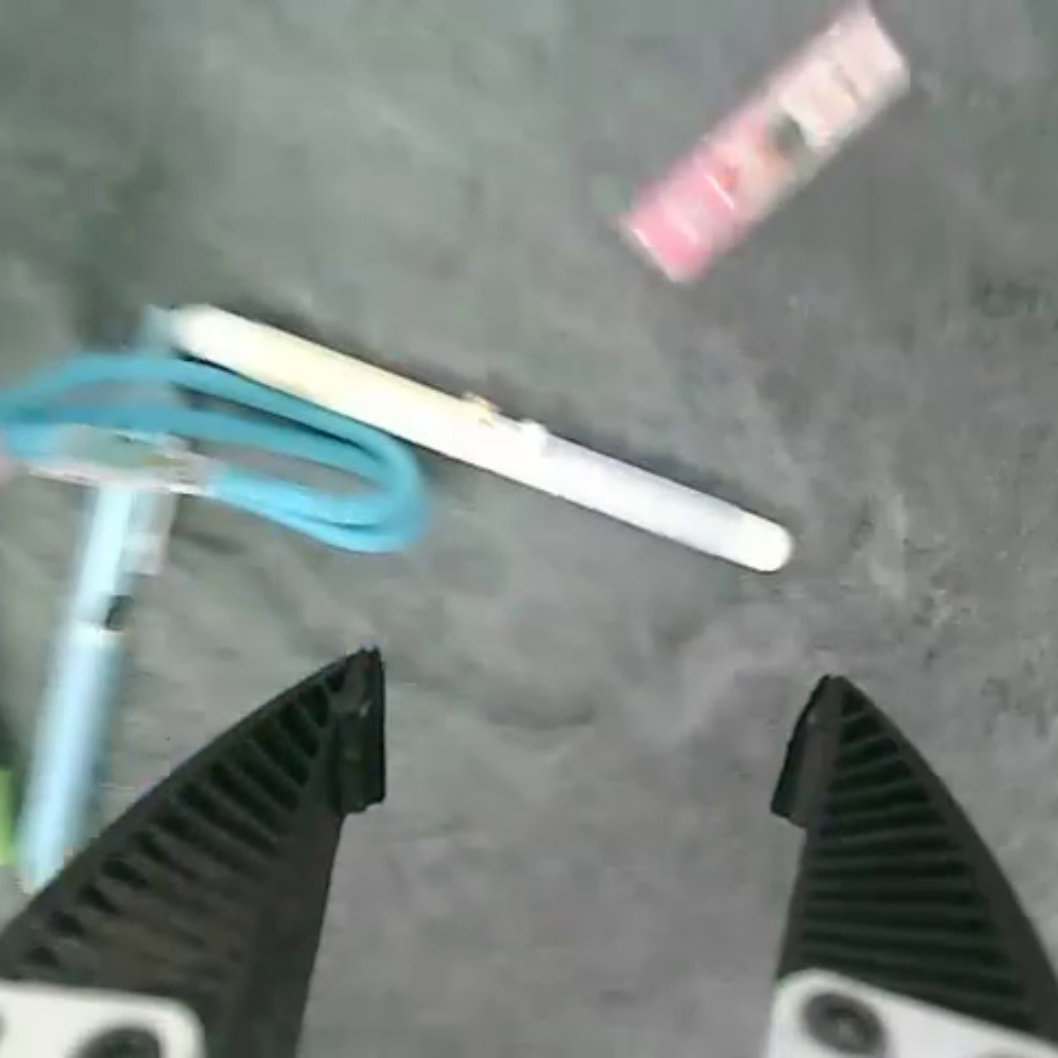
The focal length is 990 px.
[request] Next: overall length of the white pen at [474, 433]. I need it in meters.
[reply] approximately 0.154 m
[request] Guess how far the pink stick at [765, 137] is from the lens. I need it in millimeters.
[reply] approximately 206 mm
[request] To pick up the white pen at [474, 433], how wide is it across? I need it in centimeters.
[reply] approximately 1.5 cm
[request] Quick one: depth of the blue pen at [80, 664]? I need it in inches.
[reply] approximately 9.1 in
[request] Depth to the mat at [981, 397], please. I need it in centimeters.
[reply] approximately 22.6 cm
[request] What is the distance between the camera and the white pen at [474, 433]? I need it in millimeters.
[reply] approximately 221 mm
